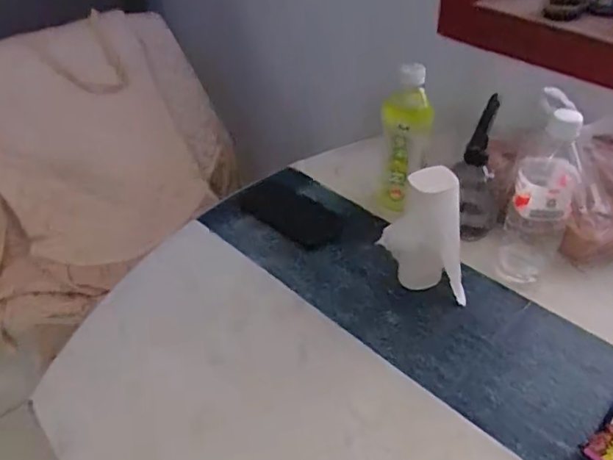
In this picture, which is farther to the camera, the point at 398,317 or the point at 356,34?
the point at 356,34

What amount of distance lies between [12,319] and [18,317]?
0.01m

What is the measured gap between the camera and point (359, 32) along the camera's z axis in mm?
1225

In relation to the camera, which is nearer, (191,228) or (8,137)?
(191,228)

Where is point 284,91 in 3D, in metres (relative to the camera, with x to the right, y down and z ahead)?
(-0.053, -0.339, 1.322)

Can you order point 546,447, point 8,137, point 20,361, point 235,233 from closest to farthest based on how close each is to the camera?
point 546,447 < point 235,233 < point 8,137 < point 20,361

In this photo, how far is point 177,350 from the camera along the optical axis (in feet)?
2.17

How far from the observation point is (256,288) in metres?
0.72

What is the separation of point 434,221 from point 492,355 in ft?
0.56

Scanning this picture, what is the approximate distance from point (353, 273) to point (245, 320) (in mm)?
164

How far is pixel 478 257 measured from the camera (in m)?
0.74

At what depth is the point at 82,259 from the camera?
124.5 centimetres

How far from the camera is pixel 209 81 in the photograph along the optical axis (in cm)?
127.7

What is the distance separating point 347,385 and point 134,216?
82.4 cm

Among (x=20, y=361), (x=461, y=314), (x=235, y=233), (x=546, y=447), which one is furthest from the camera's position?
(x=20, y=361)

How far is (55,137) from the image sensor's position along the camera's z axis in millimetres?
1246

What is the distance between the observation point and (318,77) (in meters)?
1.29

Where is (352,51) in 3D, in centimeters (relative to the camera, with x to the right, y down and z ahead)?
(10.9, -42.4, 128.2)

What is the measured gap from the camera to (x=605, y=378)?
59.4 cm

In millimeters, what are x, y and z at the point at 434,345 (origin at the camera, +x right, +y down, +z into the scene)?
(152, 138, 646)

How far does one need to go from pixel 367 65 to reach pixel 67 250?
0.84 metres

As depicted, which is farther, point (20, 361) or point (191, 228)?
point (20, 361)

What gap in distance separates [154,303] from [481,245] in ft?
1.48
